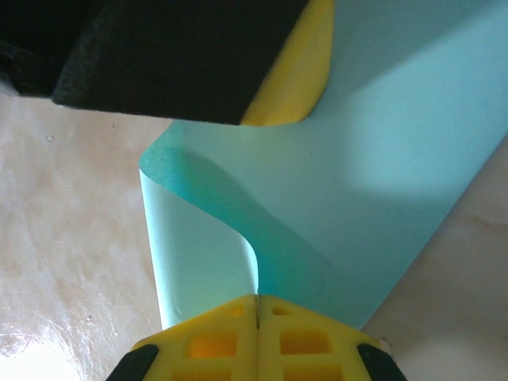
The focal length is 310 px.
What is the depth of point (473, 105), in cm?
8.3
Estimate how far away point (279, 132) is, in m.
0.106
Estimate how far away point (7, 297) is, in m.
0.170
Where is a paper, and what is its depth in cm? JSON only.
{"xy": [336, 196], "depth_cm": 9.6}
